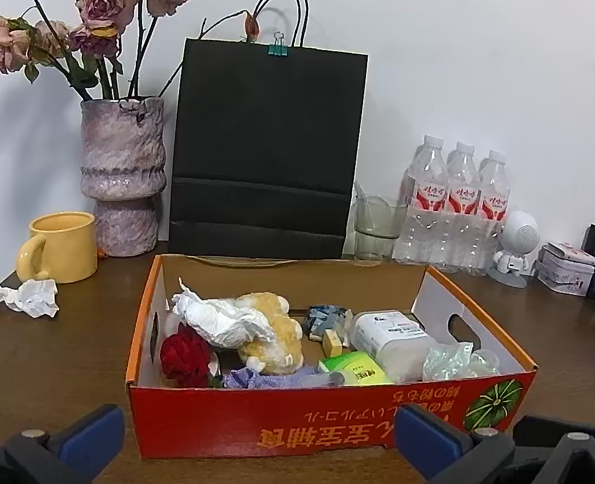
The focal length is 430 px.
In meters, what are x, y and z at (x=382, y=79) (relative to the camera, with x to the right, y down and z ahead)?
(0.146, -0.277, 0.676)

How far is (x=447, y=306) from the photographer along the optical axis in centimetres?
47.8

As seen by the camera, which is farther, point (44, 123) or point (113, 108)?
point (44, 123)

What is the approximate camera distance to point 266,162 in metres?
0.595

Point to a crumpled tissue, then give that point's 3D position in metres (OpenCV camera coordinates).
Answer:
[223,317], at (-0.058, 0.059, 0.329)

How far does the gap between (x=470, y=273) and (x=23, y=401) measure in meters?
0.729

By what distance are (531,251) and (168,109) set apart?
695mm

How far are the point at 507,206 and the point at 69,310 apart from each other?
766mm

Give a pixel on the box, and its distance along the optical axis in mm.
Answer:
(320, 417), 280 mm

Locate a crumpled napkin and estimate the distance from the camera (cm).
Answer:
[21,297], 43.6 cm

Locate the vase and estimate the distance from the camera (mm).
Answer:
(124,172), 571 mm

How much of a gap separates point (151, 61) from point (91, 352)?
1.601 feet

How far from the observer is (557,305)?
0.671m

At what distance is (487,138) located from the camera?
2.351ft

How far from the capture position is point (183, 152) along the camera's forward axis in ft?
1.899

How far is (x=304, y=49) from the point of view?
558mm

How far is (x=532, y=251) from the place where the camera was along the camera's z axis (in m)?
0.793

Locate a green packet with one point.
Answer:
(354, 369)

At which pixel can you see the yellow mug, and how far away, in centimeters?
[64, 254], 50.5 centimeters

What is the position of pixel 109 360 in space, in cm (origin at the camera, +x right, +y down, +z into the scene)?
(-18.4, 11.4, 37.6)

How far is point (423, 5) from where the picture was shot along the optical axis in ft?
2.075

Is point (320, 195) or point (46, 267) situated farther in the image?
point (320, 195)

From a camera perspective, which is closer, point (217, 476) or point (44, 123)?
point (217, 476)
